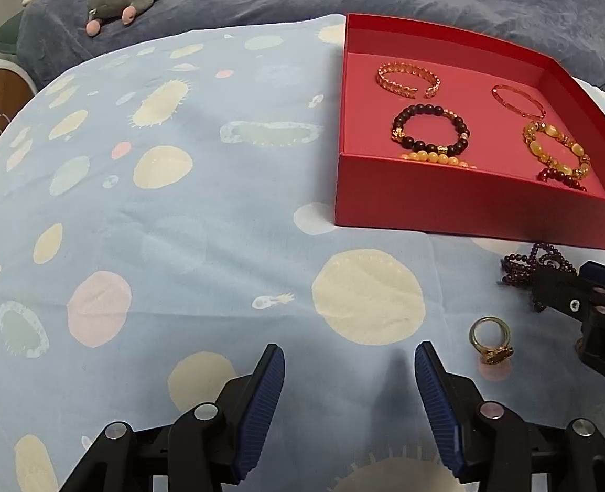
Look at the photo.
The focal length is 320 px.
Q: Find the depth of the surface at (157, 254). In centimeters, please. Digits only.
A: 17
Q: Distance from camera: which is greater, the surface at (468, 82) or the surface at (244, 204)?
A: surface at (468, 82)
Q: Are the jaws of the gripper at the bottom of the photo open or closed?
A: Open
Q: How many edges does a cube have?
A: 12 edges
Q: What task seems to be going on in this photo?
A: Jewelry seems to be being sorted into or out of a box.
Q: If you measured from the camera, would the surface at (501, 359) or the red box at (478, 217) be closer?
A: surface at (501, 359)
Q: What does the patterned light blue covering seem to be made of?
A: Fabric
